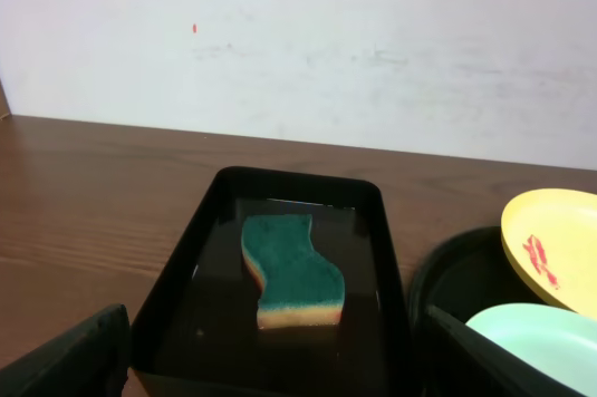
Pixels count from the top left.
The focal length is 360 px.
(1) How big is the sideways gap from the hand to the small rectangular black tray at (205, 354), and which way?
(1) right: 5.0cm (2) left: 5.0cm
Solution: 2
(2) Right or left: which way to slide the gripper toward the yellow plate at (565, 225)?
(1) left (2) right
Solution: 2
(3) Give the along-axis distance from the fingertip plane to the yellow plate.
(1) 102.6cm (2) 202.0cm (3) 26.4cm (4) 52.1cm
Solution: 3
